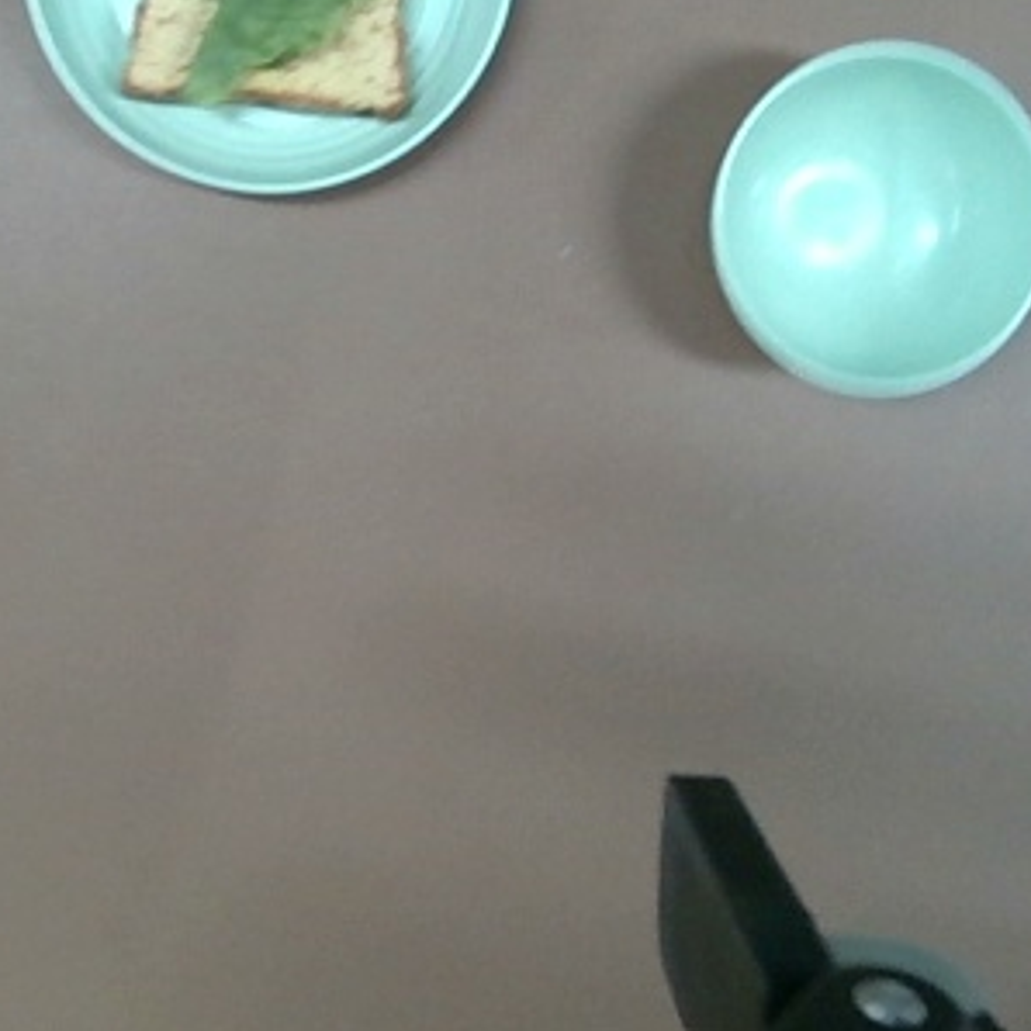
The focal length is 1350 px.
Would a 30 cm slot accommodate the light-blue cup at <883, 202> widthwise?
Yes.
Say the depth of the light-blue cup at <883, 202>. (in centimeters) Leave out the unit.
56.6
